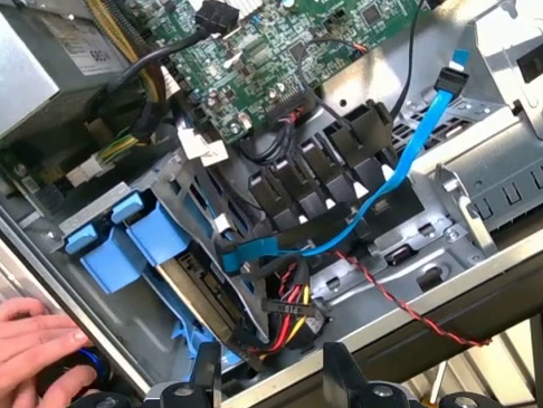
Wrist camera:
* **the power supply seen at (6, 38) distance from lens:** 7.2 inches.
* **the blue carrier seen at (123, 239)-to-spot at pixel (248, 65) depth gap:** 3.8 inches.
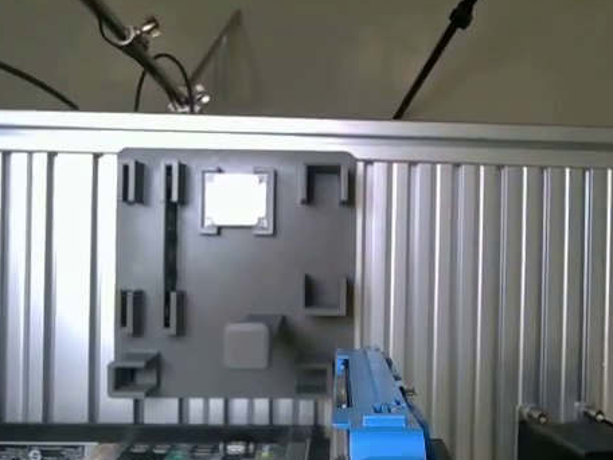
* **the grey tray seen at (235, 280) distance from lens:** 18.3 inches.
* **the small silver chip seen at (235, 201)-to-spot at pixel (504, 74) depth gap:** 33.9 inches.
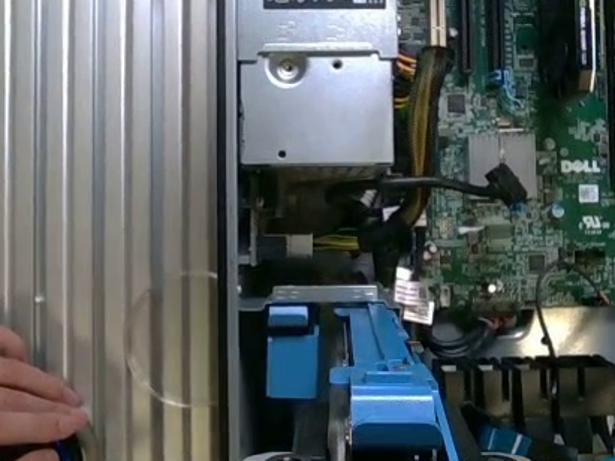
* **the spot at pixel (606, 226) distance from lens:** 15.1 inches.
